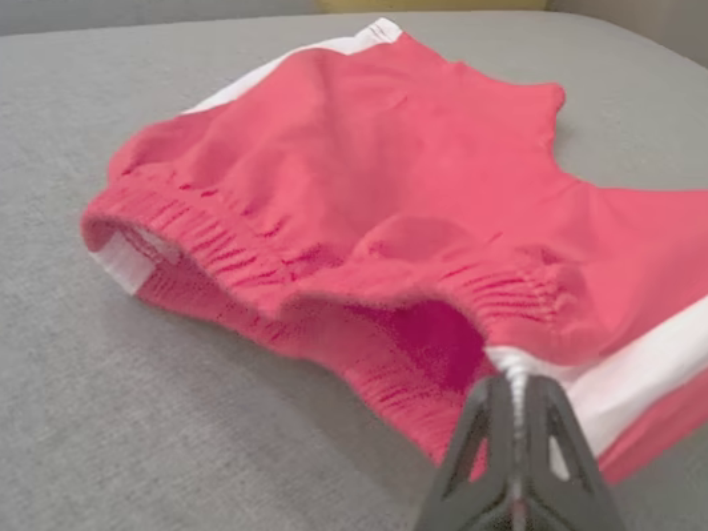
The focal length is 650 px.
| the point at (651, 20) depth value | 812 mm |
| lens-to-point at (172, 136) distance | 256 mm |
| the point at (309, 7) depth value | 781 mm |
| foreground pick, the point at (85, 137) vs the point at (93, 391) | the point at (93, 391) |
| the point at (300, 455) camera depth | 210 mm |
